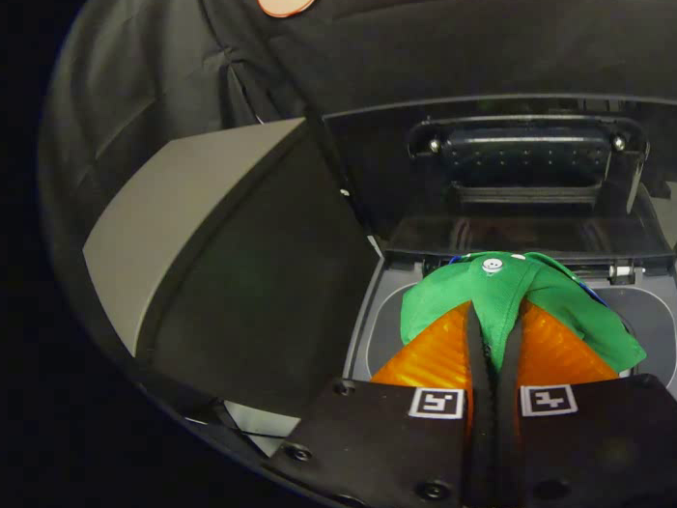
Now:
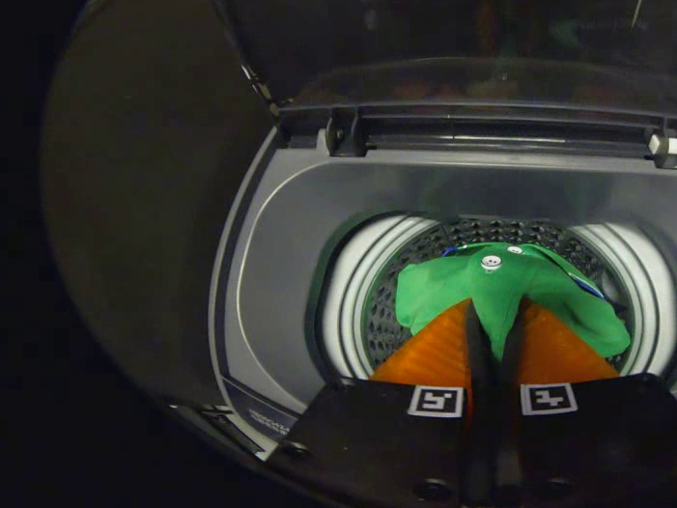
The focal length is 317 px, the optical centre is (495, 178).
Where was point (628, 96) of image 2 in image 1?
[593, 246]
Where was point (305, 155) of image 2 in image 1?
[406, 273]
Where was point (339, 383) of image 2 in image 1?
on the gripper
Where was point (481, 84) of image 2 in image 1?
[511, 242]
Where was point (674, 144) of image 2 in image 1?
[623, 269]
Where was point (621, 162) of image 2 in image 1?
[590, 281]
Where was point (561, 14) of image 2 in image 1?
[552, 210]
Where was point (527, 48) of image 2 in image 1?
[535, 227]
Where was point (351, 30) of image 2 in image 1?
[436, 211]
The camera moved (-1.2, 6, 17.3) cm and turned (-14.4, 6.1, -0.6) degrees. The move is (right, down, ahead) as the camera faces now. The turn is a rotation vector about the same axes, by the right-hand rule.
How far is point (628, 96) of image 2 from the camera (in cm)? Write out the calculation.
In image 1: (593, 246)
Lens distortion: too large to triangulate
Estimated depth ≈ 18.2 cm
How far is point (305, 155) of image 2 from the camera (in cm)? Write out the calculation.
In image 1: (406, 273)
Lens distortion: too large to triangulate
Estimated depth ≈ 20.5 cm
